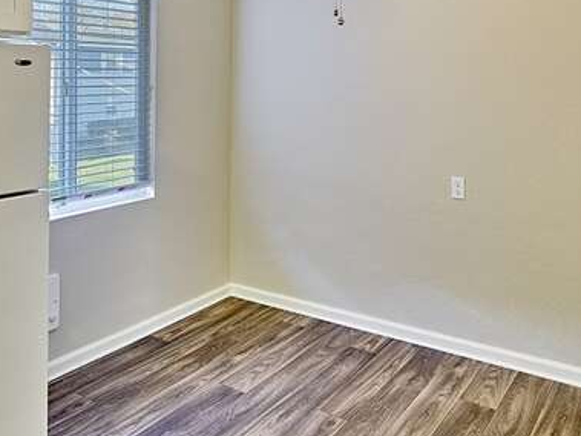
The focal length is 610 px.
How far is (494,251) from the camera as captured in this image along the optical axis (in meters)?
3.08

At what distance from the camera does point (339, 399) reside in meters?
2.85

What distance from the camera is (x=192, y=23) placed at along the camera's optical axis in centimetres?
364

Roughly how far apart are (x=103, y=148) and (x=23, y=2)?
4.58 feet

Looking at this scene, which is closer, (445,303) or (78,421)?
(78,421)

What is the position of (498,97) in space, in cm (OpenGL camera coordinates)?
(104, 60, -294)

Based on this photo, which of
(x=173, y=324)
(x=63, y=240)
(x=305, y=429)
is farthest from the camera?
(x=173, y=324)

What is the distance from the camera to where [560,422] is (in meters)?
2.60

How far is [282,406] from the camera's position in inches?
111

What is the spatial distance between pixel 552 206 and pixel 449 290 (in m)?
0.73

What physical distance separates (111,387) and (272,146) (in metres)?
1.68

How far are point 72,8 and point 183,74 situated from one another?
76 centimetres

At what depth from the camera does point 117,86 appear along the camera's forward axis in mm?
3322

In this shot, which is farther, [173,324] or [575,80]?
[173,324]

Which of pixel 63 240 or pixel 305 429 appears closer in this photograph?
pixel 305 429

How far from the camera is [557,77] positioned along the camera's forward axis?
9.05ft

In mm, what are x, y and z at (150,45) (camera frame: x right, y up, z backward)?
(-771, 962, -3439)

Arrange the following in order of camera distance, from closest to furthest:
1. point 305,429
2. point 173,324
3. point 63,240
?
point 305,429
point 63,240
point 173,324

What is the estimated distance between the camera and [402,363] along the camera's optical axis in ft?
10.5

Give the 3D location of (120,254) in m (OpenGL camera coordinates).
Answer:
(-0.93, -0.20, -3.44)

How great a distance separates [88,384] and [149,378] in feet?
0.92

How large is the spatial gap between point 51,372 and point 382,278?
1.78 meters

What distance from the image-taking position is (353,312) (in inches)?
144
